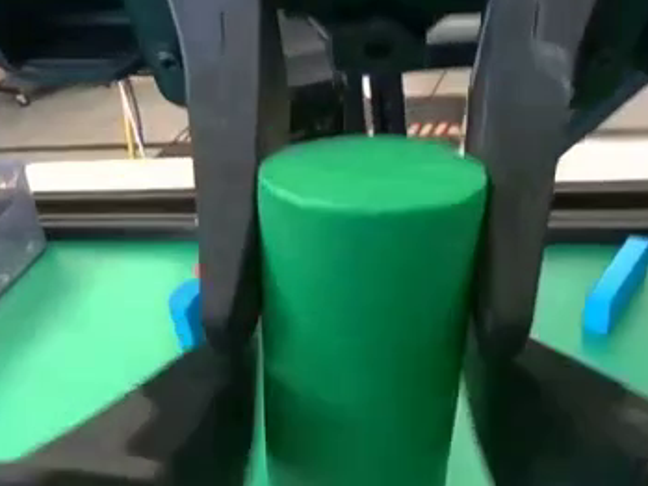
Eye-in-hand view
Which is the more distant of the surface at column 596, row 394 and the surface at column 58, row 312?

The surface at column 58, row 312 is the more distant one.

Seen from the camera, which is farther off, the surface at column 71, row 143 or the surface at column 69, row 199?

The surface at column 71, row 143 sits farther back.

I wonder if the surface at column 36, row 336 is further away from the camera than the surface at column 409, row 247. Write 1 for yes and 0 for no.

1

I want to know how far the surface at column 249, row 193 is from the camera. I need it in m.

Its depth is about 0.086 metres.

What is the Euclidean distance between the surface at column 249, row 193 and the surface at column 36, row 336? I need it in m.

Just about 0.412 metres.

Length of the straight line joining the surface at column 58, row 312 and the surface at column 69, row 199? I need it in m.

It comes to 0.179 metres.

